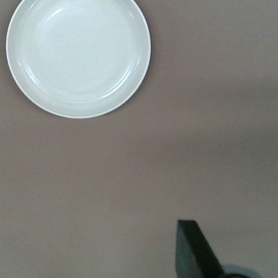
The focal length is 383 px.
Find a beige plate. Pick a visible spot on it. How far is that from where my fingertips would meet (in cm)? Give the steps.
Where the fingertips would meet: at (68, 228), depth ≈ 16.4 cm
Beige plate: at (79, 45), depth ≈ 54.3 cm
Forward = object depth - fingertip depth = 54.3 - 16.4 = 37.9 cm
Right of the fingertips ≈ -0.9 cm
Down from the fingertips ≈ -12.1 cm
Total distance = sqrt(forward^2 + right^2 + down^2) = sqrt(37.9^2 + (-0.9)^2 + (-12.1)^2) = 39.8 cm
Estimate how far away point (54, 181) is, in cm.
59.6
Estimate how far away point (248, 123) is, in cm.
57.0
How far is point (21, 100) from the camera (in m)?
0.568
